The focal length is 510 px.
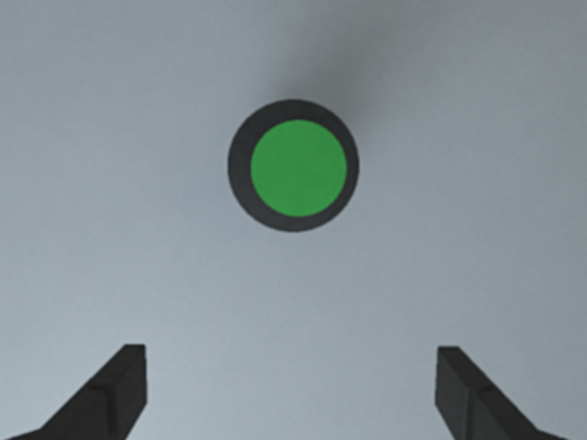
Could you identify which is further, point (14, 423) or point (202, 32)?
point (14, 423)

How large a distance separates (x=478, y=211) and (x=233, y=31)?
175mm

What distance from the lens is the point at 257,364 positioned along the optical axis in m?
0.305

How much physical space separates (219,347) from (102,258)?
8.6 centimetres

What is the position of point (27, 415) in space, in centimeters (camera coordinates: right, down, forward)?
(-15.8, 11.6, 30.4)

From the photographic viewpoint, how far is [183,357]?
0.303 meters

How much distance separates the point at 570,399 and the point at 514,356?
4.8 centimetres

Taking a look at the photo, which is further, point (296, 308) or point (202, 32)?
point (296, 308)

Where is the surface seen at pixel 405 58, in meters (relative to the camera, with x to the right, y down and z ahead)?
(0.064, -0.092, 0.287)

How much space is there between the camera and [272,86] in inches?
11.27

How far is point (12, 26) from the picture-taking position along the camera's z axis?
277 mm

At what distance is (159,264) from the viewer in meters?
0.296

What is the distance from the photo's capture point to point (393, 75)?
0.945 feet

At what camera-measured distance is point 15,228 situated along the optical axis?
290 mm

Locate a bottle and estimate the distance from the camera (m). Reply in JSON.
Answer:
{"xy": [293, 165], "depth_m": 0.160}

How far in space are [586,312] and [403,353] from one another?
116 millimetres

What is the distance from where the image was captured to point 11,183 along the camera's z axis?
0.287 m
